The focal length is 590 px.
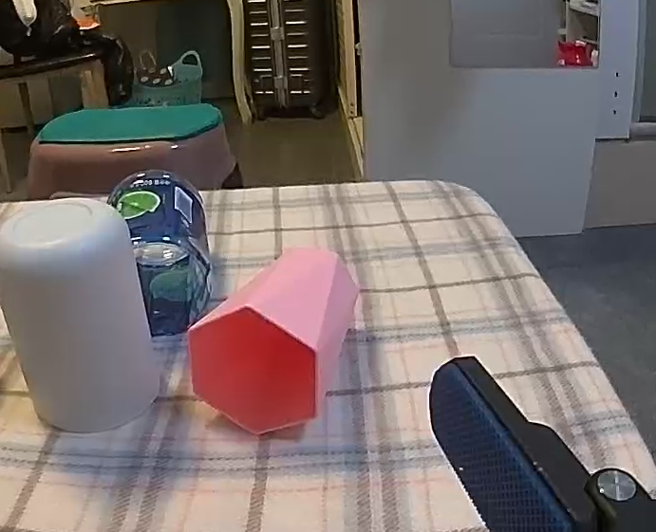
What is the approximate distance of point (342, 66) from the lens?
2.320m

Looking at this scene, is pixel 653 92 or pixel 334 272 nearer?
pixel 334 272

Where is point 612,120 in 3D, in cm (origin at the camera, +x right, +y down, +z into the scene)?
(77.2, -34.4, 138.9)

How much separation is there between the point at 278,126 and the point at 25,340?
2249 mm

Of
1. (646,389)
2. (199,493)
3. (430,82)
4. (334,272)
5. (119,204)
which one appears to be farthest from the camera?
(430,82)

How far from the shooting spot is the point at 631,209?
1.509 metres

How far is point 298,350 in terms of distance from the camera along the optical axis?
0.246 meters

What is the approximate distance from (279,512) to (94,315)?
0.385ft

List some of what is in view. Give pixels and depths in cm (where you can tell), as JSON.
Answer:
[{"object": "white cup", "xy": [75, 314], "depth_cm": 23.6}, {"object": "pink hexagonal cup", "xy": [272, 350], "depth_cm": 24.9}, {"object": "blue water bottle", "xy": [165, 251]}, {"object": "plaid table", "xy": [192, 515], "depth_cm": 22.7}]

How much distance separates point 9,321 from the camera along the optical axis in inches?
9.57

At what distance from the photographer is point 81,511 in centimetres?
22.3

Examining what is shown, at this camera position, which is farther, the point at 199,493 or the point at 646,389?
the point at 646,389

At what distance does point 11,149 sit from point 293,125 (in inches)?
48.44

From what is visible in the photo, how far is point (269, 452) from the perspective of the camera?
0.858 ft

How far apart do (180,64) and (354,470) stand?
2.097 meters

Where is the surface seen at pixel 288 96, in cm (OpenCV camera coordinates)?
(-15.8, -71.7, 241.2)

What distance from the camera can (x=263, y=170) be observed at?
6.489ft

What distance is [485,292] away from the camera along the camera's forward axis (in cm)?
37.1
